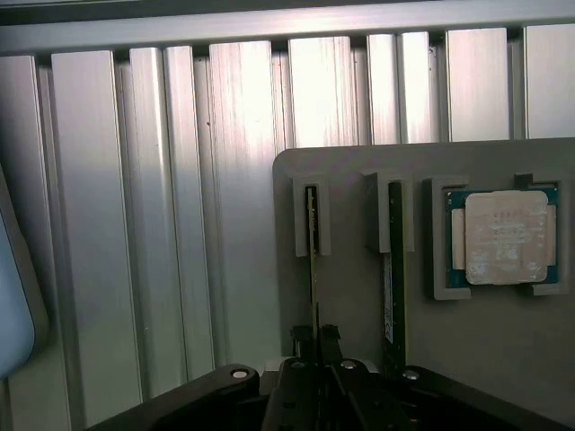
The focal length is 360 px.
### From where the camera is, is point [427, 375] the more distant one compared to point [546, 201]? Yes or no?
no

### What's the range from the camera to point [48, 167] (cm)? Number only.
17.9

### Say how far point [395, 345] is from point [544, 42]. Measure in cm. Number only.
16.9

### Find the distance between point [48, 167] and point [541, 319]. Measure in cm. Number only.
26.3

